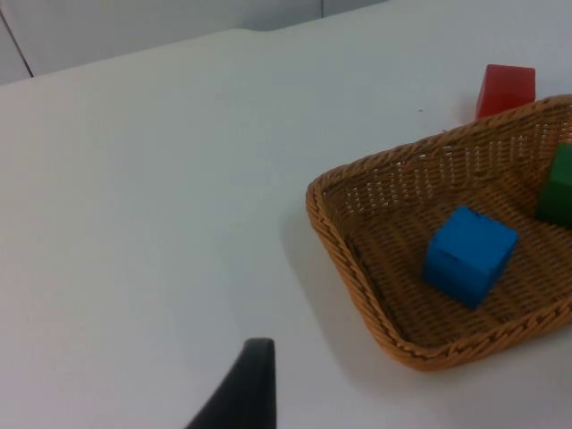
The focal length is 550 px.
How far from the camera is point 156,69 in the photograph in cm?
70.2

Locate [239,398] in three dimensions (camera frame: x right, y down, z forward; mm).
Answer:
(-8, 28, 89)

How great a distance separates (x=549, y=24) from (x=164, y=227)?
555mm

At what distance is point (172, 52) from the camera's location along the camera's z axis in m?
0.727

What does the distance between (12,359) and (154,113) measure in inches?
12.54

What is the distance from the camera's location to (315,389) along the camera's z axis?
0.413 m

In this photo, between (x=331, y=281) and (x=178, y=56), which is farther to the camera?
(x=178, y=56)

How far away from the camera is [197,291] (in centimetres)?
47.6

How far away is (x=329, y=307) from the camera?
45.7 centimetres

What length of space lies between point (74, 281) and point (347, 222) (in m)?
0.249

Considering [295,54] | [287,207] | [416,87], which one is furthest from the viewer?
[295,54]

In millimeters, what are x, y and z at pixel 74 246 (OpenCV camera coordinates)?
(-202, 20, 519)

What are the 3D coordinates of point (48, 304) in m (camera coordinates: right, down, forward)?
(-0.208, 0.069, 0.479)

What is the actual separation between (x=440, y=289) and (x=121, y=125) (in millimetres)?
402

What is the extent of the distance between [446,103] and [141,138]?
345 mm

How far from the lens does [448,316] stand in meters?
0.435

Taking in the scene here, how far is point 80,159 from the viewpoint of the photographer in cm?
59.9

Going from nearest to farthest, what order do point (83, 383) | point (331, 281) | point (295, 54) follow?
point (83, 383) < point (331, 281) < point (295, 54)

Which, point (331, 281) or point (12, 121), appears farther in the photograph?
point (12, 121)

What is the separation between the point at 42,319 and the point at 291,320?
0.212 m

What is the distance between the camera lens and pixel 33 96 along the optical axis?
68.1 cm

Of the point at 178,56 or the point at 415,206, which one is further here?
the point at 178,56

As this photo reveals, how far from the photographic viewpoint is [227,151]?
59.3 centimetres
